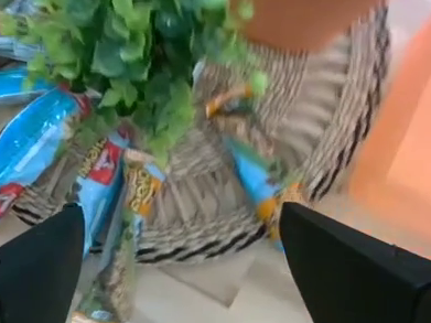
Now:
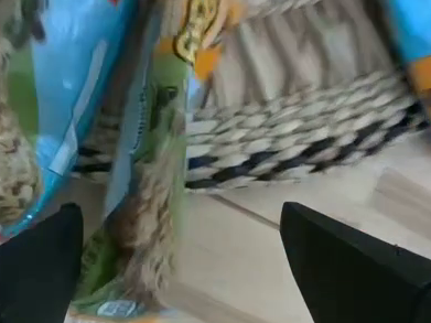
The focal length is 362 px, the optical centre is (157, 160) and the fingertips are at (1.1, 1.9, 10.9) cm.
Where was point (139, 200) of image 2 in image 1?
[113, 265]
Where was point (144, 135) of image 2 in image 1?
[117, 239]
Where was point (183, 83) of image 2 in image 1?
[132, 220]
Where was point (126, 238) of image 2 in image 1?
[105, 281]
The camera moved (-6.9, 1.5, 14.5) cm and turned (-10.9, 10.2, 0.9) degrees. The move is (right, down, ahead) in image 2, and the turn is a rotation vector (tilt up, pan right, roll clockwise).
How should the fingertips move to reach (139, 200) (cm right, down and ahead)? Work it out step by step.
Match in image 1: (113, 265)
Lens distortion: small
Without the rotation = (113, 265) rotated by (10.9, -10.2, -0.9) degrees = (49, 197)
Disparity in x = 49 - 139 = -90 px
Pixels from centre = 49 - 157 = -108 px
Depth = (focal length · move right - pixels from centre · move ahead) / disparity = (362 · (-6.9) - (-108) · 14.5) / (-90) = (-2497.8 - (-1566)) / (-90) = -931.8 / (-90) = 10.4 cm
Right of the camera = (x - centre x) · depth / focal length = (139 - 157) · 10.4 / 362 = -0.5 cm
Down from the camera = (y - centre y) · depth / focal length = (200 - 160) · 10.4 / 362 = 1.1 cm
Offset = (right, down, depth) - fingertips = (-0.5, 1.1, 10.4) - (1.1, 1.9, 10.9) = (-1.6, -0.8, -0.5) cm
If I closed now, would that point be between the fingertips? yes
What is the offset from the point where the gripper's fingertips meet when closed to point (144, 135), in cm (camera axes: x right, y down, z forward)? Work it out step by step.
Match in image 1: (117, 239)
Lens distortion: small
Without the rotation = (117, 239) rotated by (10.9, -10.2, -0.9) degrees = (52, 171)
Disparity in x = 52 - 144 = -92 px
Pixels from centre = 52 - 157 = -105 px
Depth = (focal length · move right - pixels from centre · move ahead) / disparity = (362 · (-6.9) - (-105) · 14.5) / (-92) = (-2497.8 - (-1522.5)) / (-92) = -975.3 / (-92) = 10.6 cm
Right of the camera = (x - centre x) · depth / focal length = (144 - 157) · 10.6 / 362 = -0.4 cm
Down from the camera = (y - centre y) · depth / focal length = (135 - 160) · 10.6 / 362 = -0.7 cm
Offset = (right, down, depth) - fingertips = (-0.4, -0.7, 10.6) - (1.1, 1.9, 10.9) = (-1.5, -2.6, -0.3) cm
If I closed now, would that point be between the fingertips? no
